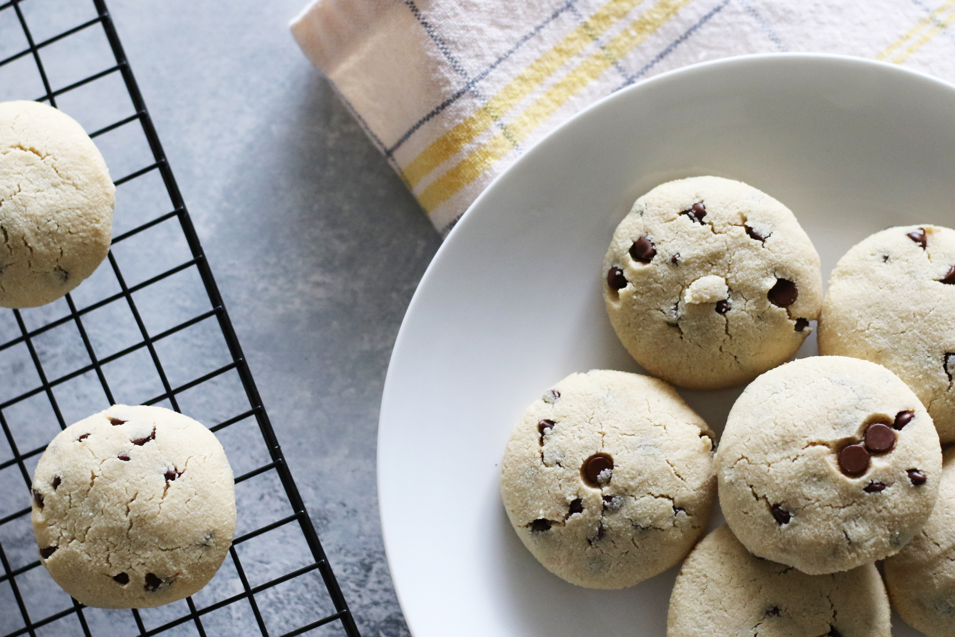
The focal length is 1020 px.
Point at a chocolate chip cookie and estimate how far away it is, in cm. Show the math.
Location: (609, 478)
Edges: (571, 582), (646, 377)
Apparent size = √((646 − 571)² + (582 − 377)²) = 218 px
Real size ≈ 5.9 cm
Distance = focal length × real size / apparent size = 1020 × 5.9 / 218 = 27.6 cm
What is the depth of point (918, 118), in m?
0.29
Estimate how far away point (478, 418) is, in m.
0.30
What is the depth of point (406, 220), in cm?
34.5
